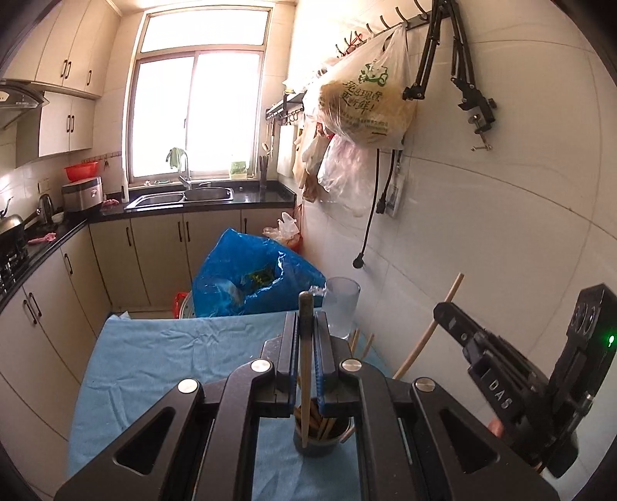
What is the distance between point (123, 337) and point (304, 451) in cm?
50.7

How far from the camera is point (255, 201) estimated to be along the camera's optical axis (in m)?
1.448

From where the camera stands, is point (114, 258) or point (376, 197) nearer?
point (376, 197)

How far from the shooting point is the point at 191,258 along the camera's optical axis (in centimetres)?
143.3

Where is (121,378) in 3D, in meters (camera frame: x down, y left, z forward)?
(0.263, 0.402, 0.346)

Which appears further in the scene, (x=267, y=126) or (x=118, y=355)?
(x=267, y=126)

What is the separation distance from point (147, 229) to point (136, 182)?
0.755 meters

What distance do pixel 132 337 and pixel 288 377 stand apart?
0.602 meters

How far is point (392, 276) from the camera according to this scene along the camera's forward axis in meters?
0.641

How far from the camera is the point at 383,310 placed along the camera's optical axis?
68.4 centimetres

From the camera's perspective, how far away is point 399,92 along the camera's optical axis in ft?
1.329

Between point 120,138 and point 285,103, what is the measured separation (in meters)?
1.416

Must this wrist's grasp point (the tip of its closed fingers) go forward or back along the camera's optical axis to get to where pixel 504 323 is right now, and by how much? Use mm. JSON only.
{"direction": "forward", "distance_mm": 175}

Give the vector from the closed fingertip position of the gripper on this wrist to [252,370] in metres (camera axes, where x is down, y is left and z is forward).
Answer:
(0.007, 0.020, -0.051)

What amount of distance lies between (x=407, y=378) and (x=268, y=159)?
1.720 meters

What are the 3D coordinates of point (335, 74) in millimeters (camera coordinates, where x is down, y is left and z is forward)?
(-421, -67, 423)

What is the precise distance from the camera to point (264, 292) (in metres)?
0.676

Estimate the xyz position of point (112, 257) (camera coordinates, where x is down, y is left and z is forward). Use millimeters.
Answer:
(-5, 1325, 1221)

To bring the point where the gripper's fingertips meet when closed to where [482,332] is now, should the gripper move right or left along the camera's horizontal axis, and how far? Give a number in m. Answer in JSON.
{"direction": "right", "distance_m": 0.132}

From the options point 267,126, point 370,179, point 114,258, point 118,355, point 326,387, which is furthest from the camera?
point 267,126

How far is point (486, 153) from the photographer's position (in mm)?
314

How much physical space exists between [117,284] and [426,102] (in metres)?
1.970

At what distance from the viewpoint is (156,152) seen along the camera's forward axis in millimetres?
1576

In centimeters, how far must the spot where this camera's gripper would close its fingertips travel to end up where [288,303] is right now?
59.9

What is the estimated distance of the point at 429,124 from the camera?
43.5cm

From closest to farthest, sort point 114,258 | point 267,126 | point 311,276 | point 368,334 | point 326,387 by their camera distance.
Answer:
1. point 326,387
2. point 368,334
3. point 311,276
4. point 114,258
5. point 267,126

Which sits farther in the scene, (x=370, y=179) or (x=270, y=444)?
(x=370, y=179)
